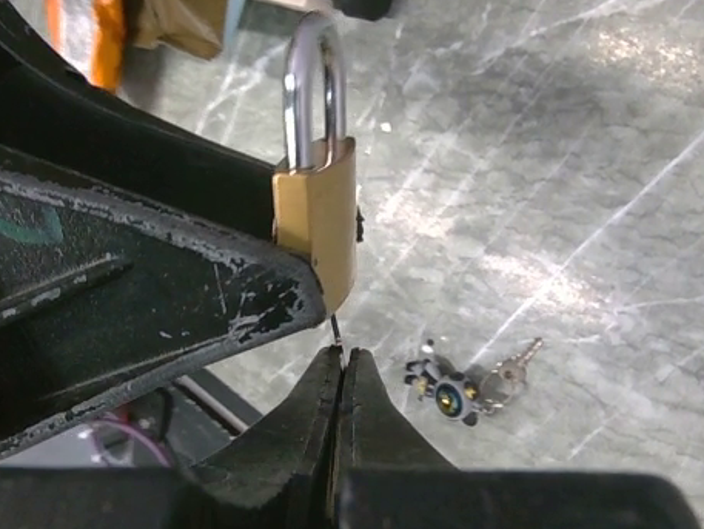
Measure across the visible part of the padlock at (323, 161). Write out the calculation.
Real size ≈ 1.5 cm
Edges: (280, 163), (354, 161)
Size in pixels = √((354 - 280)² + (163 - 161)²) = 74 px
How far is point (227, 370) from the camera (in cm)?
52.3
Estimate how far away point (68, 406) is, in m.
0.118
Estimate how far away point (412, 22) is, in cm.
35.7
